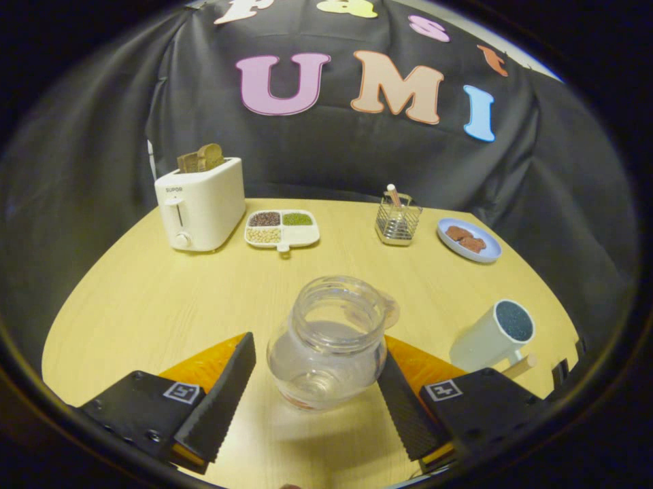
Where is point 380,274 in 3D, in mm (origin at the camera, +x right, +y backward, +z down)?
(101, -403, 64)

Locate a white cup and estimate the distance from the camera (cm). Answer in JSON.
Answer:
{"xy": [491, 336], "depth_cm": 18.4}

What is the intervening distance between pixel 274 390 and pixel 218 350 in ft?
0.507

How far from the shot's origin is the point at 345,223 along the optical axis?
54.5 cm

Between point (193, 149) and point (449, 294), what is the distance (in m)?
0.836

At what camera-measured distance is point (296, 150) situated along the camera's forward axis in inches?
25.87

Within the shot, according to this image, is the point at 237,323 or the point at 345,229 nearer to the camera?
the point at 237,323

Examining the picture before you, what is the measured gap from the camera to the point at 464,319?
0.323m

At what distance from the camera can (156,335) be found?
223mm

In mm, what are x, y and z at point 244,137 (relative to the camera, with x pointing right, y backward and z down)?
(-253, -594, -391)

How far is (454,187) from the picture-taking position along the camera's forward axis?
2.619 ft

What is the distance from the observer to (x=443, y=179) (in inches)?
30.55

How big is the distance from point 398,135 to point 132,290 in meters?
0.876

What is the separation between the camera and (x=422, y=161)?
28.54 inches

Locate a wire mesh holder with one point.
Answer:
(398, 221)

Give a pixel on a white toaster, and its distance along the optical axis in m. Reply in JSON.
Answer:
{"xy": [202, 203], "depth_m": 0.330}

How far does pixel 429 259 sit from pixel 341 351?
43.9cm

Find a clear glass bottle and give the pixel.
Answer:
(328, 342)

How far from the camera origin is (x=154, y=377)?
0.058 metres

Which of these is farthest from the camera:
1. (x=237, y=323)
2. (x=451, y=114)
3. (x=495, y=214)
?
(x=495, y=214)

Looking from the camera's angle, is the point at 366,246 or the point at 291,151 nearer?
the point at 366,246
